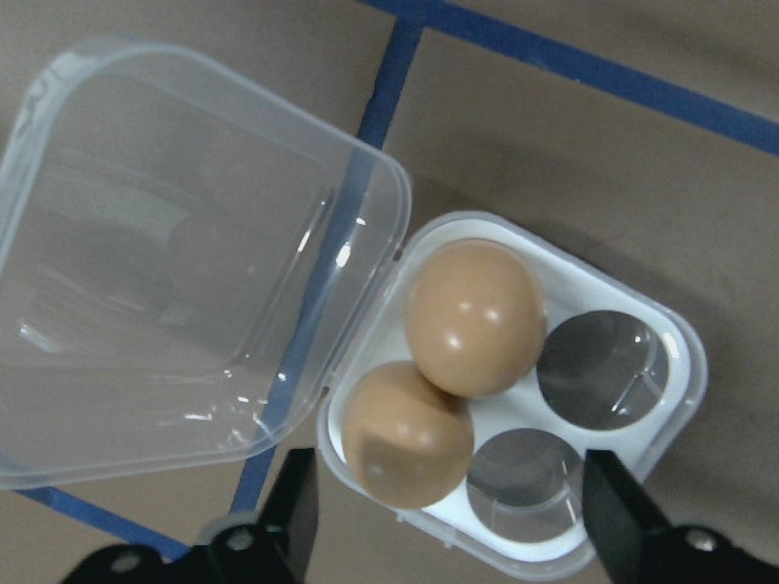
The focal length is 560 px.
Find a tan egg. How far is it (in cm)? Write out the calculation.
Pixel: (407, 432)
Edges: (349, 398), (461, 480)
Span in the image = √((461 - 349)² + (480 - 398)²) = 139 px
Physical span ≈ 4.2 cm
Depth = focal length × physical span / span in the image = 560 × 4.2 / 139 = 16.9 cm
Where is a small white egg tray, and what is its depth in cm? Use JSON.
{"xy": [575, 286], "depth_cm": 17.6}
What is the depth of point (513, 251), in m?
0.170
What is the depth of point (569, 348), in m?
0.199
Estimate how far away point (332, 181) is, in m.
0.210
